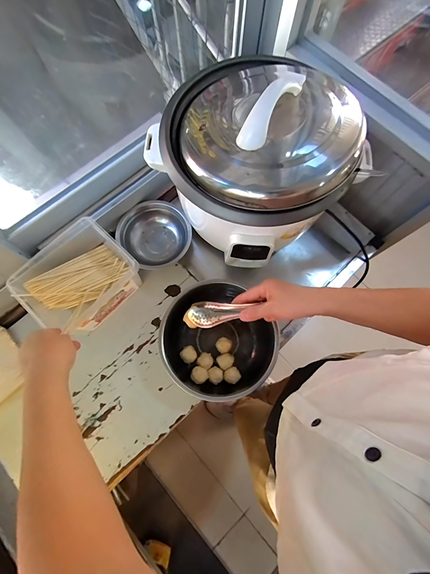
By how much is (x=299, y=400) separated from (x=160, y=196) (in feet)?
1.678

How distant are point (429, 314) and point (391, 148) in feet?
1.106

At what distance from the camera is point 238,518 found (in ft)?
3.882

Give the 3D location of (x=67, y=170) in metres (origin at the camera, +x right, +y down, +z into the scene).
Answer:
(-0.956, -0.754, 1.751)

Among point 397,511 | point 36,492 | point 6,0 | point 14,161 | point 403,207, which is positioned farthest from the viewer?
point 14,161

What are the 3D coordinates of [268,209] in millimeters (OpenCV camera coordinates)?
(77, -112, 391)

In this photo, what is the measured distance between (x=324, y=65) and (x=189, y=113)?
0.328 m

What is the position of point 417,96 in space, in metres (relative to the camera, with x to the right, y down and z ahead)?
(1.189, -1.116, 1.584)

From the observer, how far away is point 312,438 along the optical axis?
29.6 cm

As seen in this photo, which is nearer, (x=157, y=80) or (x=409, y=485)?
(x=409, y=485)

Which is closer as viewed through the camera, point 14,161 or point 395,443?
point 395,443

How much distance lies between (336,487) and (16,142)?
2000 millimetres

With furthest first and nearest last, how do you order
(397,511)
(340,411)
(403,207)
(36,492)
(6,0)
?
1. (6,0)
2. (403,207)
3. (340,411)
4. (36,492)
5. (397,511)

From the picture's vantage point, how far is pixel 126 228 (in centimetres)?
60.2

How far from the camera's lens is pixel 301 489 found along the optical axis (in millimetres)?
249

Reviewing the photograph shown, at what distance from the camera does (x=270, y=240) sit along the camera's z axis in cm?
47.5

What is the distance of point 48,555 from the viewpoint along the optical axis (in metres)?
0.195

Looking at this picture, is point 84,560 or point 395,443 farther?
point 395,443

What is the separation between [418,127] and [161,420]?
2.372 feet

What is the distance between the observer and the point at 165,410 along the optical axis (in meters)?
0.551

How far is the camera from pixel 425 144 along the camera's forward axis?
474 millimetres

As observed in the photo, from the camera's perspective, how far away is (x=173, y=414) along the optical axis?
549 millimetres

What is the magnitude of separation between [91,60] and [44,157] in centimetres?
66.4
